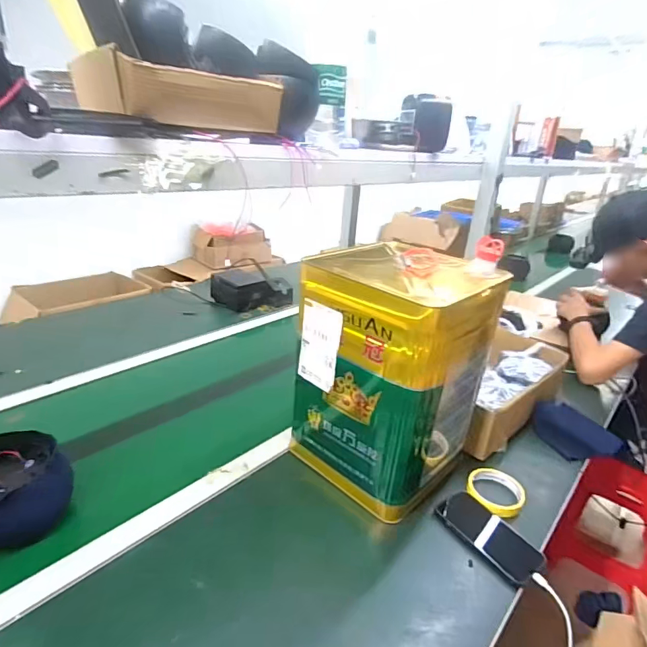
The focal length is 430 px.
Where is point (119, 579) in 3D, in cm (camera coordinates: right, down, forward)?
(-25.4, 31.9, 53.9)

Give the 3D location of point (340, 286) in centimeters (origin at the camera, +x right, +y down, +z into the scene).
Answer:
(2.4, -5.0, 58.3)

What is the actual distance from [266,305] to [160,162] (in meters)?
0.961

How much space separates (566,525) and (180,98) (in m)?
1.701

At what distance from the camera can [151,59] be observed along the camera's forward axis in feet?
1.524

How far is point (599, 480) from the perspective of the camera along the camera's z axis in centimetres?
138.1

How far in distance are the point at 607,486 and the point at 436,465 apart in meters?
1.021

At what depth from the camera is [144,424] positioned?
0.825 m

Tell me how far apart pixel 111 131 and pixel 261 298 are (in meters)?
0.990

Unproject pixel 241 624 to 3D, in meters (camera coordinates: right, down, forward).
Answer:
(-0.099, 0.368, 0.527)

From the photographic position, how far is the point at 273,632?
523 millimetres

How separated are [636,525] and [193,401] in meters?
1.807

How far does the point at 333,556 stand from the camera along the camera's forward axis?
1.985ft

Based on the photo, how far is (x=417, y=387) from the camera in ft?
1.811

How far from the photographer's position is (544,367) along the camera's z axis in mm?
998

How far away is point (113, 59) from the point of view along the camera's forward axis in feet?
1.506

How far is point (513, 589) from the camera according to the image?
56.2 cm

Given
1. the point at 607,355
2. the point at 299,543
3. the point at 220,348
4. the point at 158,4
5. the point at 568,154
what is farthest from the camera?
the point at 568,154

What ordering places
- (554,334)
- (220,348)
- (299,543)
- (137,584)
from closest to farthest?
1. (137,584)
2. (299,543)
3. (220,348)
4. (554,334)

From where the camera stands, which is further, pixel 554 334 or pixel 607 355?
pixel 554 334

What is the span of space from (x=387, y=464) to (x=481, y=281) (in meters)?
0.295

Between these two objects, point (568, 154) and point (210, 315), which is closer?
point (210, 315)

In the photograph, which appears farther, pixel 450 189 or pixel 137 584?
pixel 450 189
